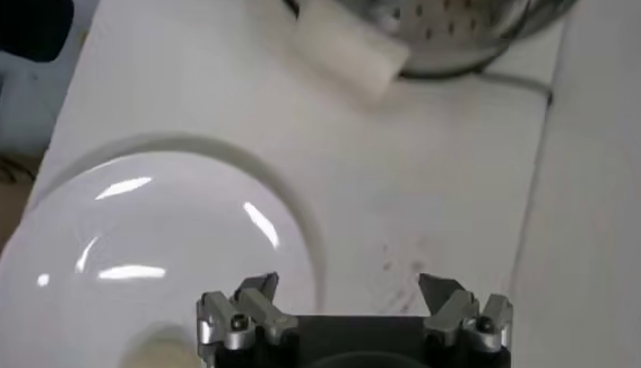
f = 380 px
[INFO] the surface at (x=68, y=280) camera depth: 39 centimetres
[INFO] the plate at (x=159, y=244) distance from viewpoint: 41 centimetres
[INFO] depth of the surface at (x=301, y=209): 46 centimetres
